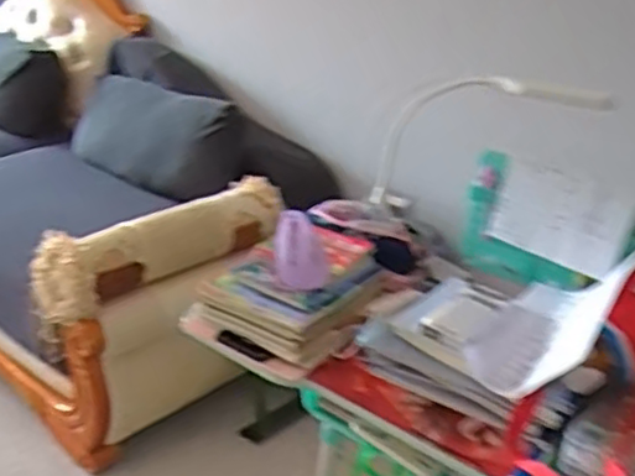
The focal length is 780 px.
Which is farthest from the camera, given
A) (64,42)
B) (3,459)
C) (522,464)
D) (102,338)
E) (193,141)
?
(64,42)

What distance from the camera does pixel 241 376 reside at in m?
1.93

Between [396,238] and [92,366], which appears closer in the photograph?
[396,238]

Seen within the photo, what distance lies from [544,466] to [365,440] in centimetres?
27.5

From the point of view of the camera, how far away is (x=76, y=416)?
168.8cm

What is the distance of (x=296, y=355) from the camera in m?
1.09

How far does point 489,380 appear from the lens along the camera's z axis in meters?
0.99

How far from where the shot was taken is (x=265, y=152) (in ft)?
7.10

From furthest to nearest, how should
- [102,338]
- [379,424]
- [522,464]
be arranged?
1. [102,338]
2. [379,424]
3. [522,464]

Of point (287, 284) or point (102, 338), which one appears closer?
point (287, 284)

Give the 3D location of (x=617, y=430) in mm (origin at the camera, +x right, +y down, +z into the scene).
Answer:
(360, 232, 927)

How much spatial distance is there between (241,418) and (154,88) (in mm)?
1012

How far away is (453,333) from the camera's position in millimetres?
1031

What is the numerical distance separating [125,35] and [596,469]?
2087 mm

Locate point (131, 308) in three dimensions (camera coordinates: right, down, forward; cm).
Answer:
(-40.0, 15.2, 168.4)

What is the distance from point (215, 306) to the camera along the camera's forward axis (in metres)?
1.16

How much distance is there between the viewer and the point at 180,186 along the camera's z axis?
7.060ft

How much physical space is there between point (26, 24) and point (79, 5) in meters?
0.21

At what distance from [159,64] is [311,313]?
1.50 m

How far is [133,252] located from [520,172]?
0.83 metres

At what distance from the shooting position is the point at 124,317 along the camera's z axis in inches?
65.82

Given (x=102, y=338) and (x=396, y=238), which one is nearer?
(x=396, y=238)

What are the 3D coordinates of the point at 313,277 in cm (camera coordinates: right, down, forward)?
(-0.5, 5.8, 113.9)
